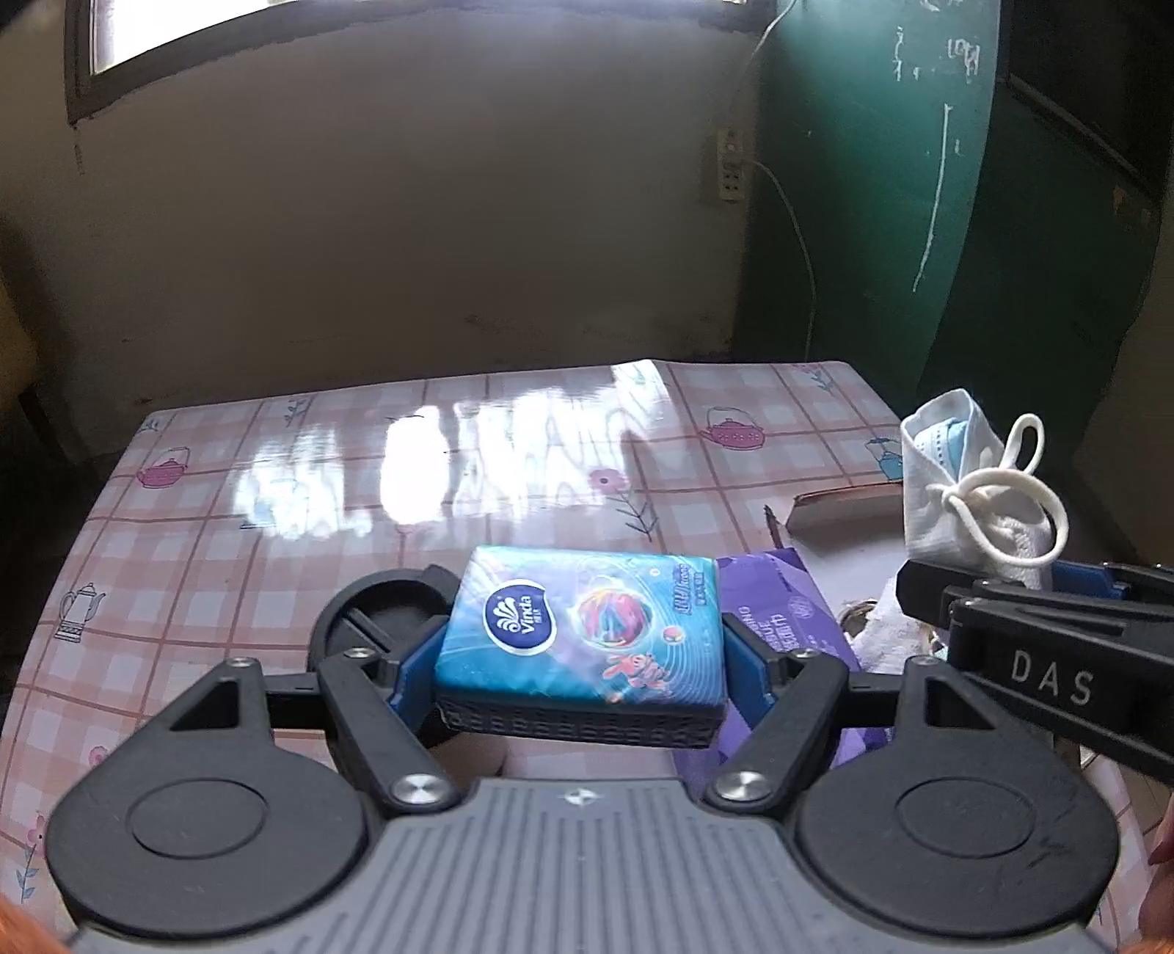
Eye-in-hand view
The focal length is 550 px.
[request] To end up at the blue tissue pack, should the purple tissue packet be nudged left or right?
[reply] left
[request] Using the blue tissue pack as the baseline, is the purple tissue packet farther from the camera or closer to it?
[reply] farther
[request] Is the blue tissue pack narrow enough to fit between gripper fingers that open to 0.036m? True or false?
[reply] false
